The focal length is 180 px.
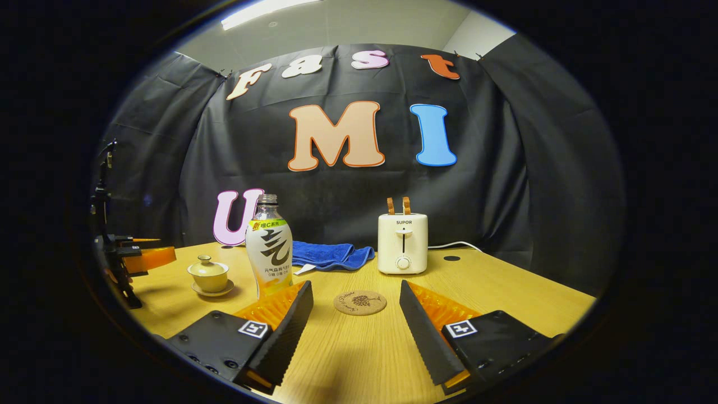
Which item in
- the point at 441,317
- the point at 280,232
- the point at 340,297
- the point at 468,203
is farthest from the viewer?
the point at 468,203

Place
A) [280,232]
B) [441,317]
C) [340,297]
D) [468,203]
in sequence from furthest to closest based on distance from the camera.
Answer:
[468,203], [340,297], [280,232], [441,317]

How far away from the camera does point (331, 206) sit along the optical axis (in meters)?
0.777

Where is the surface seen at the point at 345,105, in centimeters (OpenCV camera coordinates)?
(-6.8, -55.7, 74.7)

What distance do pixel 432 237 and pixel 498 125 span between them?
741mm

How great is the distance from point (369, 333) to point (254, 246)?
23.5 cm

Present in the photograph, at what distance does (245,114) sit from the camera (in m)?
0.822

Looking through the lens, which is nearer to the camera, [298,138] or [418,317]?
[418,317]

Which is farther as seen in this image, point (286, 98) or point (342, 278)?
point (286, 98)

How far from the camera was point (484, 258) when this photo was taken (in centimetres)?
52.6

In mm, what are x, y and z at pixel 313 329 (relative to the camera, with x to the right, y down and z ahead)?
(-75, 229, 224)

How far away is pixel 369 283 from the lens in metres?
0.433

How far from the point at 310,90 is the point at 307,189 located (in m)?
0.642

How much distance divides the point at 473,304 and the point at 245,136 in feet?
4.122

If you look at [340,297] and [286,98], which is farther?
[286,98]

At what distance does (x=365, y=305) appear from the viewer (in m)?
0.311

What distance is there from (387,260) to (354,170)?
17.86 inches

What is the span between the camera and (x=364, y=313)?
10.95 inches

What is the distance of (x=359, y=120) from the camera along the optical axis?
2.405ft

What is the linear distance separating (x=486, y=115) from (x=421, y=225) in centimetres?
75.6

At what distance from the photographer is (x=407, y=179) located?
745 millimetres

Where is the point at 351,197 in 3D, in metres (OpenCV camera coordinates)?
(-0.033, -0.044, 0.766)

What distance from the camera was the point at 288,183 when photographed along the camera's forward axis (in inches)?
31.28
